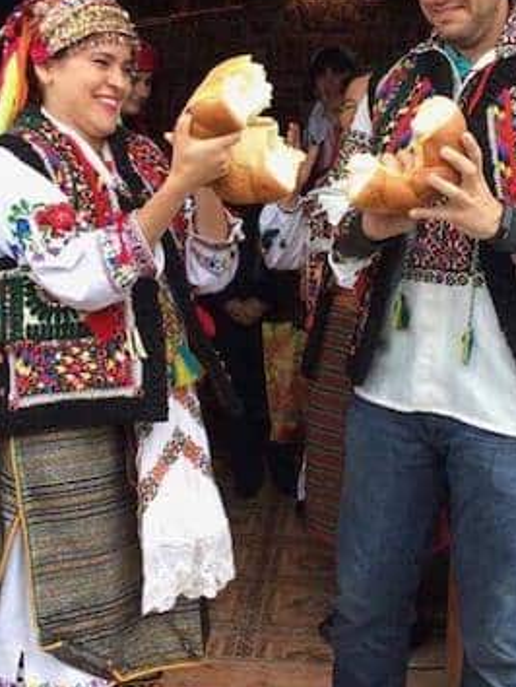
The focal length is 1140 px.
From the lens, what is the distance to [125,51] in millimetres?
2287

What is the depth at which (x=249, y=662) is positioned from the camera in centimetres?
346

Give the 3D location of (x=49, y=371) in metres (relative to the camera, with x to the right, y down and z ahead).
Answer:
(-0.41, 0.05, 2.25)

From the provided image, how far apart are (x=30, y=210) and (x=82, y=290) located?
0.18 m

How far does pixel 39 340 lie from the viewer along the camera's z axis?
2.25 m

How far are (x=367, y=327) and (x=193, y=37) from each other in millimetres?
5456

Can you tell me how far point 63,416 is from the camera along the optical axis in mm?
2265

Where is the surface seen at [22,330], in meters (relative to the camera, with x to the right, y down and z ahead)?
(-0.46, -0.03, 2.24)

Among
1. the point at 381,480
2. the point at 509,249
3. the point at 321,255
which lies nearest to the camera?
the point at 509,249

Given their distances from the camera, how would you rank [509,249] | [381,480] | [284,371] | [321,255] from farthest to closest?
1. [284,371]
2. [321,255]
3. [381,480]
4. [509,249]

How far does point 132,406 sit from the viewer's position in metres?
2.30

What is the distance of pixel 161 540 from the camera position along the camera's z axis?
2.35 meters

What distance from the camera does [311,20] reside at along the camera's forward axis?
7.47 m

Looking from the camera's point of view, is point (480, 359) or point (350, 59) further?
point (350, 59)

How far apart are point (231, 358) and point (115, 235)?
2806 millimetres

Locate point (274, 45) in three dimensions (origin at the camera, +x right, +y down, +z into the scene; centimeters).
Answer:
(11, -199, 753)

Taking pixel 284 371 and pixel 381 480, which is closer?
pixel 381 480

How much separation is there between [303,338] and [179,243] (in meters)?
2.30

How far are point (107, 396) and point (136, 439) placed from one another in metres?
0.16

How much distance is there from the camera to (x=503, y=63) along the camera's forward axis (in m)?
2.25

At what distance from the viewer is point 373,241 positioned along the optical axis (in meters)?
2.32

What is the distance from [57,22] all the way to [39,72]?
0.12 meters
